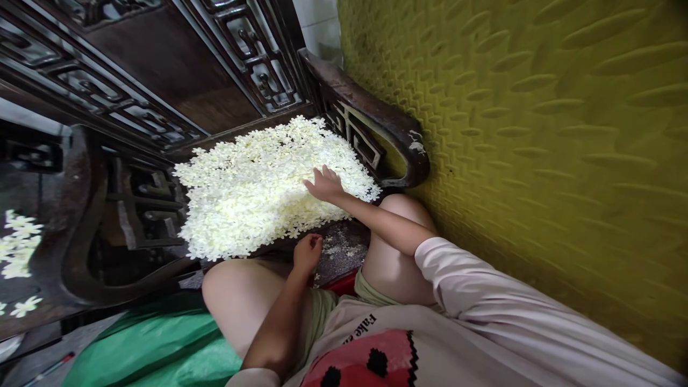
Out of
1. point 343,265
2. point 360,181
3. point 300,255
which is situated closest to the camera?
point 300,255

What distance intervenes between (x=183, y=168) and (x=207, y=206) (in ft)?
0.94

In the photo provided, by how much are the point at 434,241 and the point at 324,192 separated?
0.24 metres

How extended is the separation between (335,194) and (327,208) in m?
0.11

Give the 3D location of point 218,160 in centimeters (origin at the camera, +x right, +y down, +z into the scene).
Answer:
(-40.0, -14.9, 56.0)

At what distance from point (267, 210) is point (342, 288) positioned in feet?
1.09

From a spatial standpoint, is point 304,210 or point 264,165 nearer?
point 304,210

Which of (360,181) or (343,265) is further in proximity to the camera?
(343,265)

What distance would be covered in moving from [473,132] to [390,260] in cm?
32.1

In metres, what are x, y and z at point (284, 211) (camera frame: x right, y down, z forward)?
(-0.136, 0.058, 0.424)

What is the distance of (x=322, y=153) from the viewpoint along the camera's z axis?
46.3 cm

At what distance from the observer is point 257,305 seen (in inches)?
12.54

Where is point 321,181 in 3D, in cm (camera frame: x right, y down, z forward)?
(-4.1, -3.8, 39.8)

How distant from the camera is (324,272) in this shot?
0.76 meters

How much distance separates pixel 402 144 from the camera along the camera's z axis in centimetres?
26.7

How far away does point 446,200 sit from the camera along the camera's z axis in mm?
316

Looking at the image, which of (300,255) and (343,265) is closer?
(300,255)

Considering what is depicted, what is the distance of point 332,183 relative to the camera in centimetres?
39.4

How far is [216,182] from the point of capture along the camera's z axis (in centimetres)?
53.6

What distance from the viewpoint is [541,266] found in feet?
0.65

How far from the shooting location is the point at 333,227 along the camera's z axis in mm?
821

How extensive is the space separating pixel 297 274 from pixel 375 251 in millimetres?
182

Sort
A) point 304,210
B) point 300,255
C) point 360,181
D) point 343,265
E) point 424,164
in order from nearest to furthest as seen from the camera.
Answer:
point 424,164 < point 300,255 < point 304,210 < point 360,181 < point 343,265
